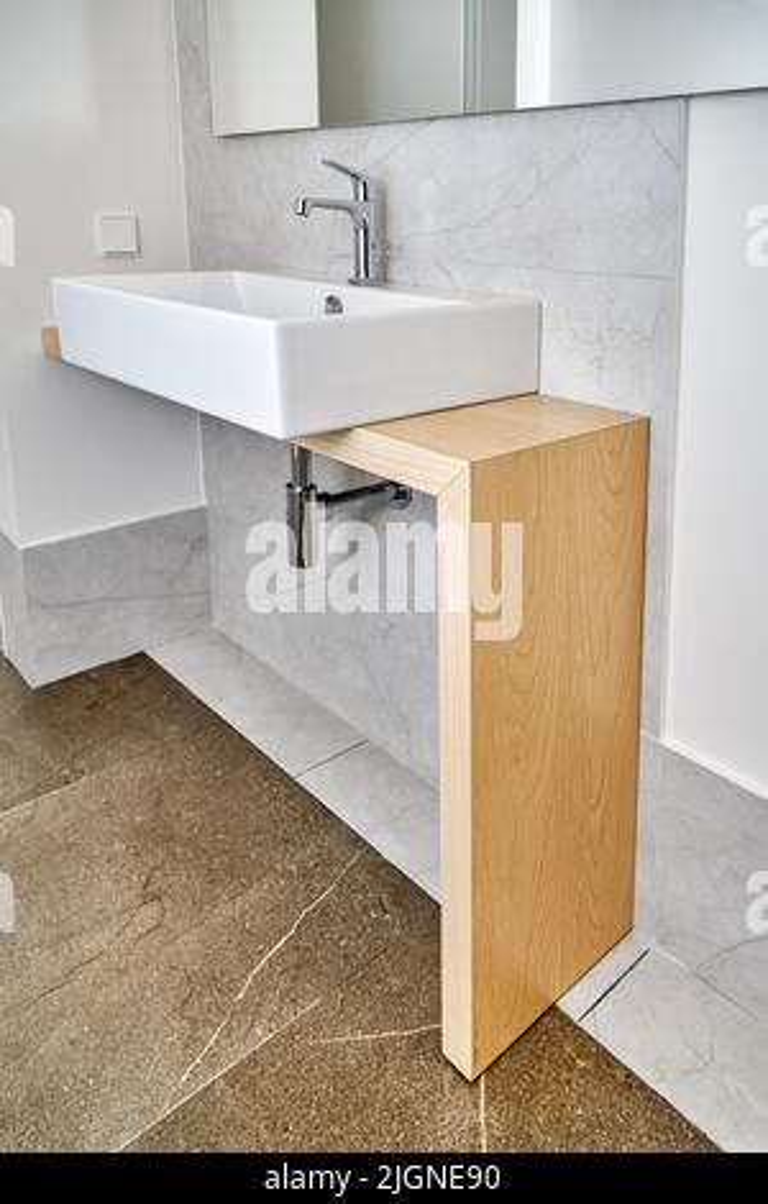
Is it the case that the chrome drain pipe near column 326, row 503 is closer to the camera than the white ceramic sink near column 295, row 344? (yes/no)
No
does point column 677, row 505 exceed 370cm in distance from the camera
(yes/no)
No
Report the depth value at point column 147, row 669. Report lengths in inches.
Point column 147, row 669 sits about 114.2in away.
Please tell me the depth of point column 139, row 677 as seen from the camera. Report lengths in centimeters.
Depth: 286.9cm.
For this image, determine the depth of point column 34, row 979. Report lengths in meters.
Estimated at 2.079m.
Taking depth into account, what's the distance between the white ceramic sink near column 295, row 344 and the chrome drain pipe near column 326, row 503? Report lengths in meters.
Around 0.494m.
